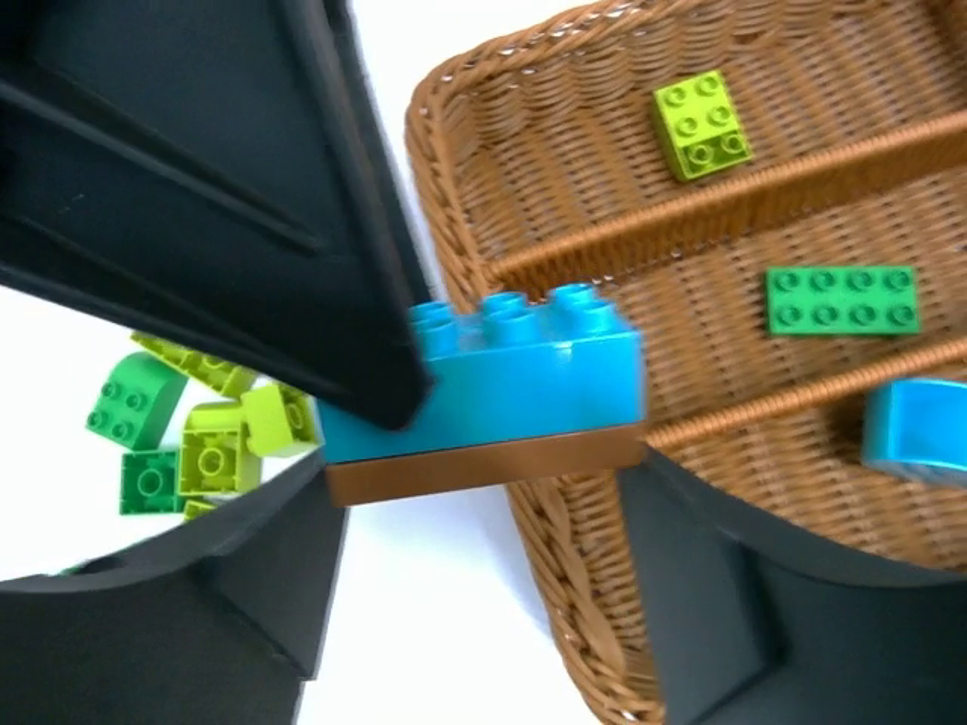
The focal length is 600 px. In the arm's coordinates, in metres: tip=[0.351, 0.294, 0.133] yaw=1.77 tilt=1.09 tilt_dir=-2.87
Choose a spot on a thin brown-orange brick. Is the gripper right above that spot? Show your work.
Thin brown-orange brick: pixel (499, 458)
Spot straight below the gripper: (483, 456)
Error right in the image: about 0.009 m
Error up in the image: about -0.003 m
Image right, in the arm's axes = (cos(yaw), sin(yaw)) = (cos(1.77), sin(1.77)) = (-0.198, 0.980)
Image up, in the arm's axes = (-sin(yaw), cos(yaw)) = (-0.980, -0.198)
Move = error right * image right + error up * image up = 0.009 * (-0.198, 0.980) + (-0.003) * (-0.980, -0.198) = (0.001, 0.009) m
Target = tip + move = (0.351, 0.294) + (0.001, 0.009) = (0.352, 0.303) m
Length of the move = sqrt(0.001^2 + 0.009^2) = 0.009 m
Lined up (within 0.02 m)? 0.009 < 0.02, so yes
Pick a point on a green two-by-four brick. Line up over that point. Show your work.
Green two-by-four brick: pixel (842, 298)
Spot straight below the gripper: (483, 456)
Error right in the image: about 0.146 m
Error up in the image: about 0.079 m
Image right, in the arm's axes = (cos(yaw), sin(yaw)) = (cos(1.77), sin(1.77)) = (-0.198, 0.980)
Image up, in the arm's axes = (-sin(yaw), cos(yaw)) = (-0.980, -0.198)
Move = error right * image right + error up * image up = 0.146 * (-0.198, 0.980) + 0.079 * (-0.980, -0.198) = (-0.106, 0.127) m
Target = tip + move = (0.351, 0.294) + (-0.106, 0.127) = (0.245, 0.421) m
Length of the move = sqrt((-0.106)^2 + 0.127^2) = 0.165 m
Already lined up (within 0.02 m)? 0.165 >= 0.02, so no
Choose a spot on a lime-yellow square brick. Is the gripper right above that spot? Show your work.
Lime-yellow square brick: pixel (703, 126)
Spot straight below the gripper: (483, 456)
Error right in the image: about 0.089 m
Error up in the image: about 0.164 m
Image right, in the arm's axes = (cos(yaw), sin(yaw)) = (cos(1.77), sin(1.77)) = (-0.198, 0.980)
Image up, in the arm's axes = (-sin(yaw), cos(yaw)) = (-0.980, -0.198)
Move = error right * image right + error up * image up = 0.089 * (-0.198, 0.980) + 0.164 * (-0.980, -0.198) = (-0.178, 0.055) m
Target = tip + move = (0.351, 0.294) + (-0.178, 0.055) = (0.173, 0.349) m
Length of the move = sqrt((-0.178)^2 + 0.055^2) = 0.186 m
Lined up (within 0.02 m)? 0.186 >= 0.02, so no
